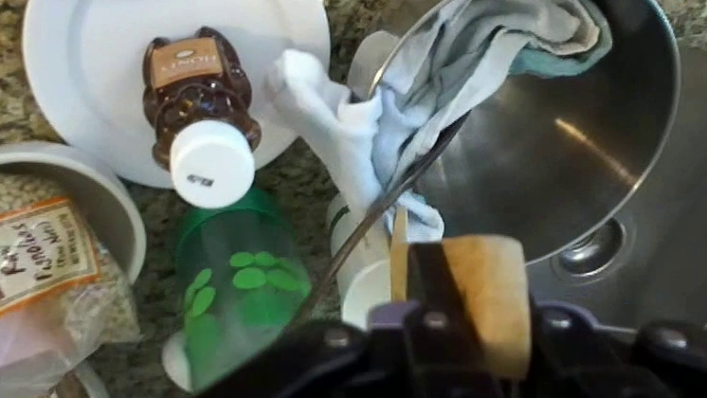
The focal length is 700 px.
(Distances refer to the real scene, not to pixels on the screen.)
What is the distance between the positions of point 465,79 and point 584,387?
0.31 m

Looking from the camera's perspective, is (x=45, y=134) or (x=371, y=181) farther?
(x=45, y=134)

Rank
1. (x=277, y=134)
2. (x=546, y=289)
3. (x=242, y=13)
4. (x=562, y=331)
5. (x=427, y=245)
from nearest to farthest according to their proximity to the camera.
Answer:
1. (x=562, y=331)
2. (x=427, y=245)
3. (x=242, y=13)
4. (x=277, y=134)
5. (x=546, y=289)

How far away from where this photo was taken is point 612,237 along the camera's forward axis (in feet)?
2.85

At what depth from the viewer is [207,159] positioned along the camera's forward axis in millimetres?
330

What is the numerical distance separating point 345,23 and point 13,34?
0.692ft

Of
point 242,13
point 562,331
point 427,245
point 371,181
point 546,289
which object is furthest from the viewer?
point 546,289

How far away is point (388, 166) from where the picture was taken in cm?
39.4

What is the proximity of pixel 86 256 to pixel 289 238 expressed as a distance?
0.439 ft

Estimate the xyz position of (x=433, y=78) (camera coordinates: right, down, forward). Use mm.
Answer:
(44, -67, 392)

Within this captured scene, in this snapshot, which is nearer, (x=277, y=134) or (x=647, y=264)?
(x=277, y=134)

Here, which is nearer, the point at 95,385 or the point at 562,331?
the point at 562,331

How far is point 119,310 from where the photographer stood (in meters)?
0.44

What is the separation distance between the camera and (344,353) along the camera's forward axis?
0.12m

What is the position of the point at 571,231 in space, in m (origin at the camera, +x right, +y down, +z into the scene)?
(0.145, 0.022, 0.470)

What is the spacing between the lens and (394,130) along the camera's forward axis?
1.264ft

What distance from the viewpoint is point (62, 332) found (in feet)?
1.33

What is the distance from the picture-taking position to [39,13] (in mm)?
408

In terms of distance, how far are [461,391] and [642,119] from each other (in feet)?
1.28

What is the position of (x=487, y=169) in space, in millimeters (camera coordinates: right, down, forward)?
(97, -22, 512)

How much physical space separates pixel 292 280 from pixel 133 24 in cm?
18.9

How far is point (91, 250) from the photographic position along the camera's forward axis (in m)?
0.43
